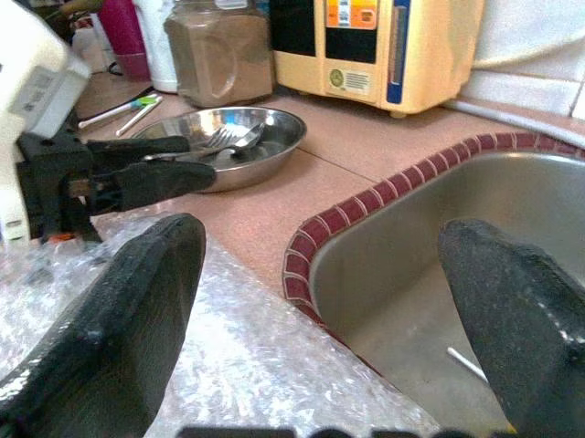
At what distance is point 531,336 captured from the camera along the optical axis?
2.56 inches

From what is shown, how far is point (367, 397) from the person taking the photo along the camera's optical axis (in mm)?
104

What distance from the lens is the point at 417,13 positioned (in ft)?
1.065

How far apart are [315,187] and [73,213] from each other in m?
0.176

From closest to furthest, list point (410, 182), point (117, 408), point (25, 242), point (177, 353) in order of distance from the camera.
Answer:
point (117, 408) < point (177, 353) < point (25, 242) < point (410, 182)

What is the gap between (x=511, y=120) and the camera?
37.9cm

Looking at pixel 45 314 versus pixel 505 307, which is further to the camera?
pixel 45 314

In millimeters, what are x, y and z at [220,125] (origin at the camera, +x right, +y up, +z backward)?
(-70, 89, -369)

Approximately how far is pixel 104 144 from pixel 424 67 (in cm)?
29.1

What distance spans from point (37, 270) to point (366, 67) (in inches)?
13.39

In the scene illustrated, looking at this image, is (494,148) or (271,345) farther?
(494,148)

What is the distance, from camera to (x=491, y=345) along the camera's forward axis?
0.251ft

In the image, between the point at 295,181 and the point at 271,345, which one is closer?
the point at 271,345

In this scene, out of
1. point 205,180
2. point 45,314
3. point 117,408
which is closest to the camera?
point 117,408

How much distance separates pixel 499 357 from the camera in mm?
74

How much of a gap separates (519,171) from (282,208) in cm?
24.5

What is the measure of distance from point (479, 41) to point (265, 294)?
0.445 m

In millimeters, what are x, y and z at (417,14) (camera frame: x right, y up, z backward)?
(113, 178, -325)

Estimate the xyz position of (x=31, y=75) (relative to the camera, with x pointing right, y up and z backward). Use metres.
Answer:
(-0.103, 0.055, -0.146)

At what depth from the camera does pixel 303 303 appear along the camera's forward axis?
208 mm

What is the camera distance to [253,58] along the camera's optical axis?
459mm

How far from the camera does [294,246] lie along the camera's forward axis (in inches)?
9.52

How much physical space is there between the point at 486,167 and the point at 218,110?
271mm
